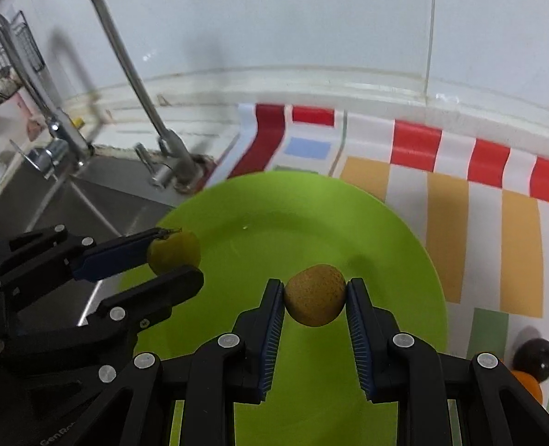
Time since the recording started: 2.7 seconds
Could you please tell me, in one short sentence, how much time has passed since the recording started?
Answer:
2.7 seconds have passed since the recording started.
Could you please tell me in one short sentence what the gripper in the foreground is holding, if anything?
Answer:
The gripper is holding a small, round, brown object between its fingers.
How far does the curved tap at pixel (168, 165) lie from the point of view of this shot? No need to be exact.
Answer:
Approximately 26 cm.
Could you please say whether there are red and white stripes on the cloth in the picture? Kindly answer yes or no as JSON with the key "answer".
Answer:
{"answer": "yes"}
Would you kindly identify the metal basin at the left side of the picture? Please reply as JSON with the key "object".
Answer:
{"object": "sink"}
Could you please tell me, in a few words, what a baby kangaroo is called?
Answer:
A joey
